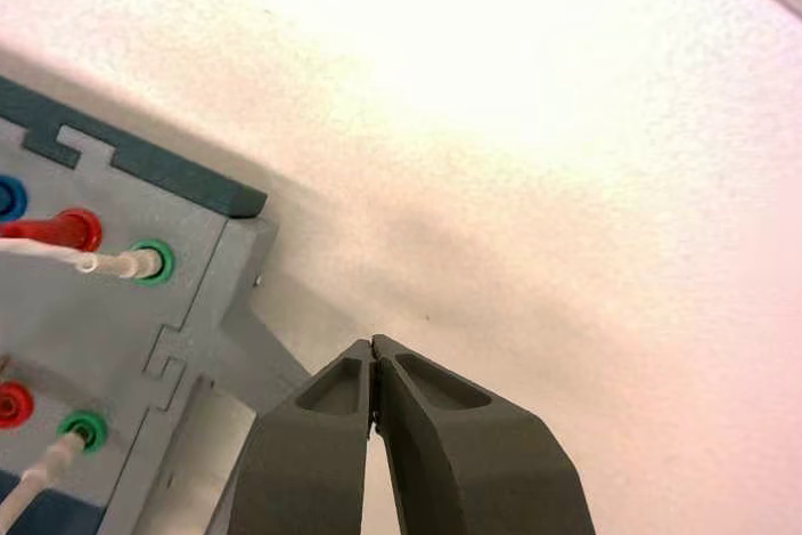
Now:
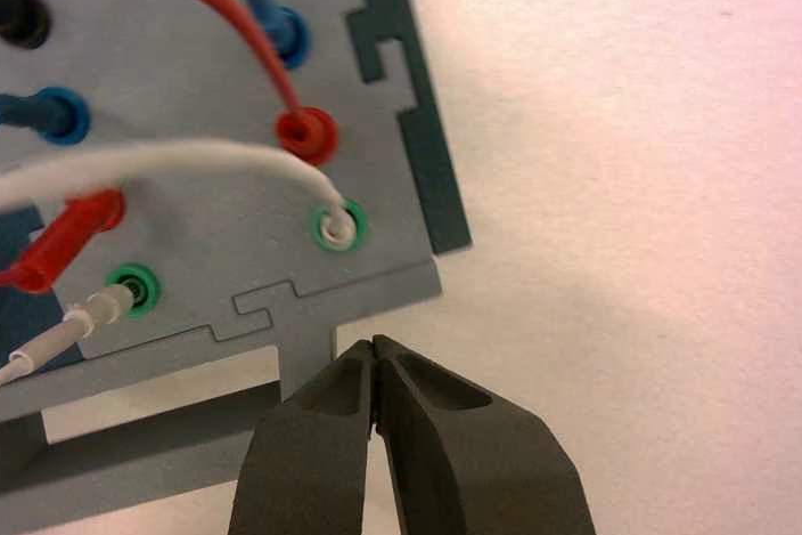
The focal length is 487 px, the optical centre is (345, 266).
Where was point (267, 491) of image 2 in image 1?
on the gripper
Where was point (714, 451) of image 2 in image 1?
out of view
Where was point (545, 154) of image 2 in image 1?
hidden
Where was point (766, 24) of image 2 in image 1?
[445, 320]
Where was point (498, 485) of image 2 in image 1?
on the gripper
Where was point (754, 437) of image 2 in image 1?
out of view
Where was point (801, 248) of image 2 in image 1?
hidden
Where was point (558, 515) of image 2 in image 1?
on the gripper
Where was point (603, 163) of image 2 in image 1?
hidden
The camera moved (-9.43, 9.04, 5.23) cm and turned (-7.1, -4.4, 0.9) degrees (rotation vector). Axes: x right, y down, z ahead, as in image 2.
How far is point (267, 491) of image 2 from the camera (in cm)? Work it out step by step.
Same point in image 1: it moves with the camera, so can't triangulate
Depth by eye ≈ 7.0 cm
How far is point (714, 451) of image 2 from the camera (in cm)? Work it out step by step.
Same point in image 1: out of view, so can't triangulate
Depth by eye ≈ 22.9 cm
